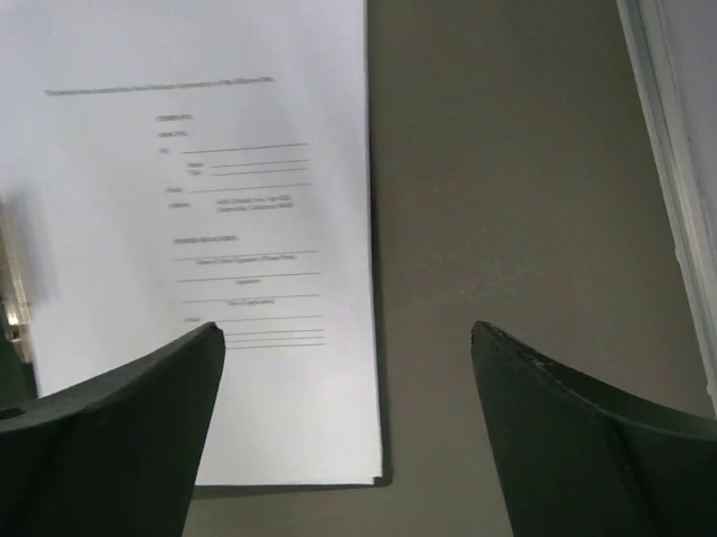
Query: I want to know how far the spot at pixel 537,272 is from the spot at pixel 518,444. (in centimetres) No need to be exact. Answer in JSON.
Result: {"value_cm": 18}
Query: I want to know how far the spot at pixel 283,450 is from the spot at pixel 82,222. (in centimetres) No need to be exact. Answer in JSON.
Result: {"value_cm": 19}
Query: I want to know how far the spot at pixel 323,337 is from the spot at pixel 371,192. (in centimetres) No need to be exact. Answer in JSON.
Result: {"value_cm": 9}
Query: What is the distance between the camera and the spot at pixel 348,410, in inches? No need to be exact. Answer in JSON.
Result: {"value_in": 11}
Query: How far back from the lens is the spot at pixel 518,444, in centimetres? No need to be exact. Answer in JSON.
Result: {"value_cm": 11}
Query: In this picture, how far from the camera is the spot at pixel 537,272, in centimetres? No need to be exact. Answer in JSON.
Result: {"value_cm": 27}
